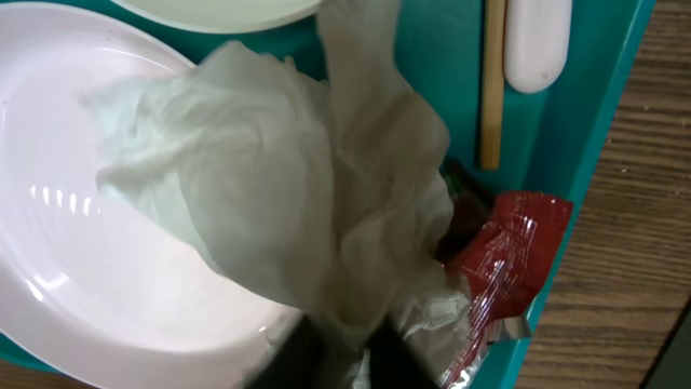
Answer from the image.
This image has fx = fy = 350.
[request] At what distance from the camera does the spot at pixel (566, 252) appear? Measure in cm. No need to be exact.
[reply] 15 centimetres.
[request] Which of these is closer to the viewer: the spot at pixel (598, 215) or the spot at pixel (235, 357)?
[reply] The spot at pixel (598, 215).
[request] What's the range from the camera to the spot at pixel (213, 44)? Measure in cm. No need to be exact.
[reply] 13 centimetres.
